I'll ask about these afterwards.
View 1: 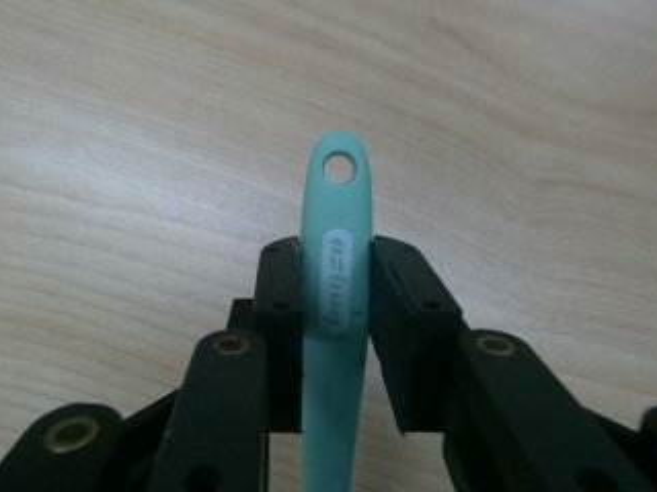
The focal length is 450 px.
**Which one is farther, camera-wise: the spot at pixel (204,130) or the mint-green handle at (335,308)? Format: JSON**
{"result": "spot at pixel (204,130)"}

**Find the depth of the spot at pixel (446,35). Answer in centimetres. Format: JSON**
{"result_cm": 16.9}

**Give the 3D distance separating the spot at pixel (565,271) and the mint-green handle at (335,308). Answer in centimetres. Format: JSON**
{"result_cm": 9.8}

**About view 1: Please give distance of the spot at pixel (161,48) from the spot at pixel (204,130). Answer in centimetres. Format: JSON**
{"result_cm": 3.6}

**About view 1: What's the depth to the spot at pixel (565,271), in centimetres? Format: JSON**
{"result_cm": 15.8}

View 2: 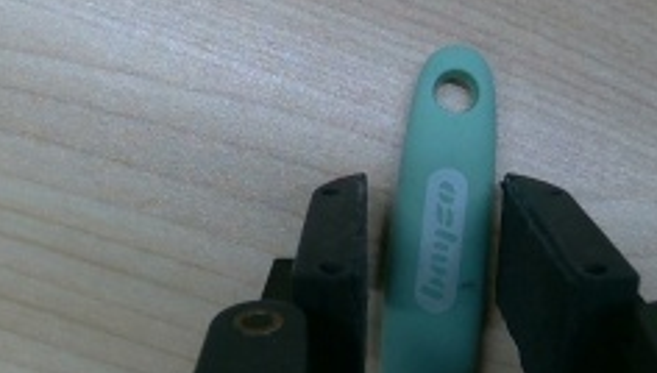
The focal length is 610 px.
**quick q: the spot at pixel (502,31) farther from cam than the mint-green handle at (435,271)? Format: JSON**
{"result": true}

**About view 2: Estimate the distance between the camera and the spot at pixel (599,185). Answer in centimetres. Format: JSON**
{"result_cm": 11.0}

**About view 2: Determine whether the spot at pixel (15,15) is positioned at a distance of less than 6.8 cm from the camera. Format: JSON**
{"result": false}

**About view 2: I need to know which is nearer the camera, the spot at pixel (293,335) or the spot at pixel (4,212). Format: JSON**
{"result": "spot at pixel (293,335)"}

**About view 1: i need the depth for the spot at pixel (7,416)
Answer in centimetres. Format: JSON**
{"result_cm": 13.7}

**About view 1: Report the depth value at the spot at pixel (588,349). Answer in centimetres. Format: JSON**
{"result_cm": 15.4}

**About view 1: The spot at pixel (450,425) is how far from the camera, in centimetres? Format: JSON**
{"result_cm": 7.7}

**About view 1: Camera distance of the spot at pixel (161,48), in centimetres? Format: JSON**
{"result_cm": 16.0}

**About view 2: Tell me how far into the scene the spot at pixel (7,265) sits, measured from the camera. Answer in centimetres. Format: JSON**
{"result_cm": 12.1}

